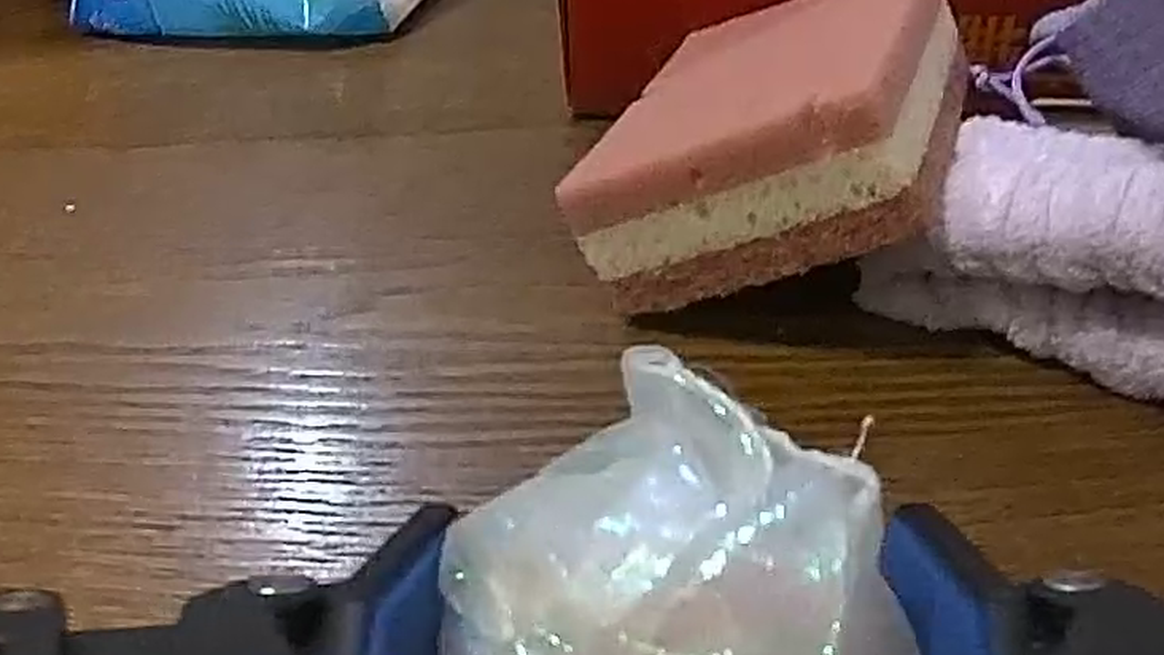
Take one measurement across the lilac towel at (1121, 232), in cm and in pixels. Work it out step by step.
True size: about 4.7 cm
Edge pixels: (1076, 371), (1150, 145)
Size in pixels = sqrt((1150 - 1076)^2 + (371 - 145)^2) = 238 px
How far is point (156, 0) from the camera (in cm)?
37.3
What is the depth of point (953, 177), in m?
0.239
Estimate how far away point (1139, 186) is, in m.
0.215
